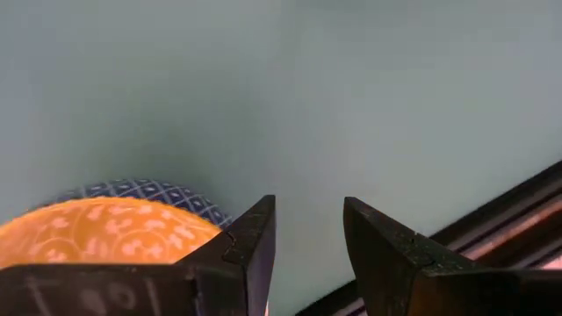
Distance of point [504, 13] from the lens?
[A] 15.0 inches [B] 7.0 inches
B
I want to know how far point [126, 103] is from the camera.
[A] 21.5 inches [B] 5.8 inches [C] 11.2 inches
B
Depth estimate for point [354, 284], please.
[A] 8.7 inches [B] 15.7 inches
A
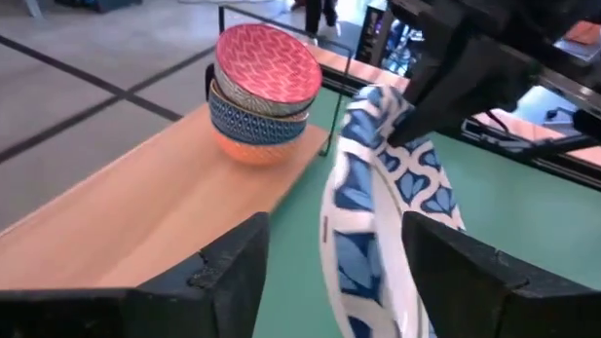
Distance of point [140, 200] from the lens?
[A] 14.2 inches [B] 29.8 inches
A
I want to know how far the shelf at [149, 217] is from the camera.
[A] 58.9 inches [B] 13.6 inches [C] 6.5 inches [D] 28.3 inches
B
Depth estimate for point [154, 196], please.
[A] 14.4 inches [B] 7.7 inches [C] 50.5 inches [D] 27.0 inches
A
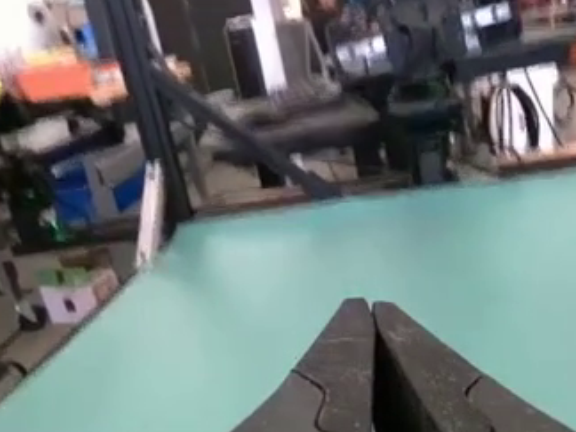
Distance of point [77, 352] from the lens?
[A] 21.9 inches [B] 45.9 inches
A
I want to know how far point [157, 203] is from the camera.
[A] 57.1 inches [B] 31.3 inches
B
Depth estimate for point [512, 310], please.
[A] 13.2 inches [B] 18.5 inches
B
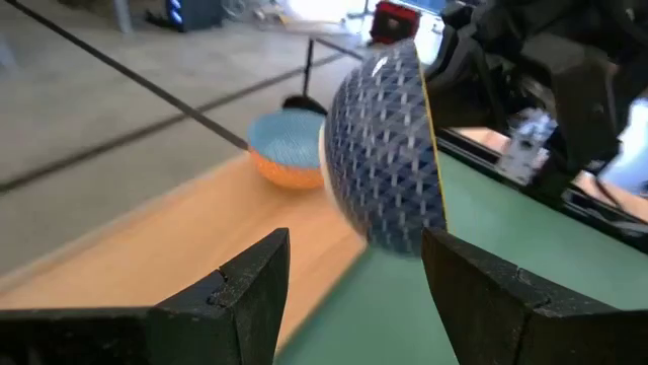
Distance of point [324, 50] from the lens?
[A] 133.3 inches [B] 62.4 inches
A
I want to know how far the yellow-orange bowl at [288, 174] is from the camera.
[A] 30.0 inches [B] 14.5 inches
B
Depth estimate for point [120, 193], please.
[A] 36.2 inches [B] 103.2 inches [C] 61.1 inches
C
